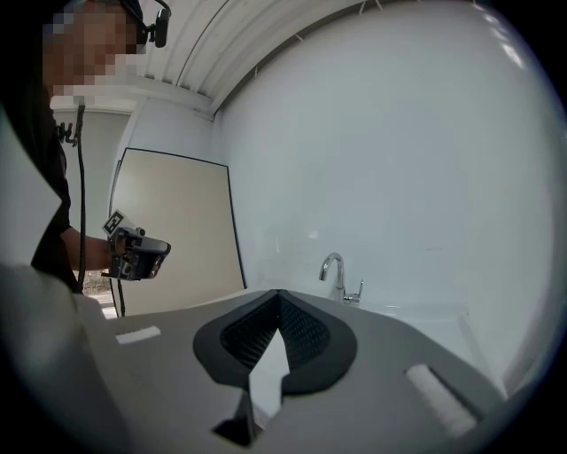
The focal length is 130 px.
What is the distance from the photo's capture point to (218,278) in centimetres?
89.6

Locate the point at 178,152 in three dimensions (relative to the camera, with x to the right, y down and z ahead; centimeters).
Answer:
(-111.5, -77.0, 116.6)

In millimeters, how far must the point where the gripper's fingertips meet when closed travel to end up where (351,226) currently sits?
514

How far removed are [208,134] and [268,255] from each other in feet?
5.645

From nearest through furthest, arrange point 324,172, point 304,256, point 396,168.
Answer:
point 396,168, point 324,172, point 304,256

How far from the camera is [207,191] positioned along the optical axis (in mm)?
1023

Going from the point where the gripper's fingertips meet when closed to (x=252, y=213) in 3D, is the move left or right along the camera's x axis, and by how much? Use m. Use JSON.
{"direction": "left", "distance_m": 0.196}

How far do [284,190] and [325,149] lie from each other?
1.008 feet

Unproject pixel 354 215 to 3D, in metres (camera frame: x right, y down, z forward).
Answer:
(0.307, -0.029, 0.509)

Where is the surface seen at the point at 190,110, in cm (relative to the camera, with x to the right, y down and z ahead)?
(-118.3, -148.2, 124.7)

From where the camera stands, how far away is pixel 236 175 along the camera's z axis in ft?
3.655

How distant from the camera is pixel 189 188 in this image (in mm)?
916

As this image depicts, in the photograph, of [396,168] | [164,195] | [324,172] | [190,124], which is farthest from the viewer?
[190,124]

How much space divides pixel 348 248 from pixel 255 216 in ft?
2.078

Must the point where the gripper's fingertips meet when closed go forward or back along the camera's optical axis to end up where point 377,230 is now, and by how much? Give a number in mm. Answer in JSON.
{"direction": "forward", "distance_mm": 343}

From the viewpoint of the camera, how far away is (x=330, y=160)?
0.568m

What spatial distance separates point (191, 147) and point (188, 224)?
1053 mm

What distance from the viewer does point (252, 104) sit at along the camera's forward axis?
0.994 metres

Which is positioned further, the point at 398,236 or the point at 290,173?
the point at 290,173

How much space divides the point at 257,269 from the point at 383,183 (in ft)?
2.920

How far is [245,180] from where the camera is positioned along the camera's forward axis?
1.013m

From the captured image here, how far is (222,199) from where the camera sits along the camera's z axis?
3.633 ft

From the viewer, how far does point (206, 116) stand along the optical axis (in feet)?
4.625

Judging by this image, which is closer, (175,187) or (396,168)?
(396,168)

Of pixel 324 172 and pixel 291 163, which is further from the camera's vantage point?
pixel 291 163

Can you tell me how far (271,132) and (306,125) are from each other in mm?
282

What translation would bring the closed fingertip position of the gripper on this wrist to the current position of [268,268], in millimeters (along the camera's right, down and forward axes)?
(-67, 243, 743)
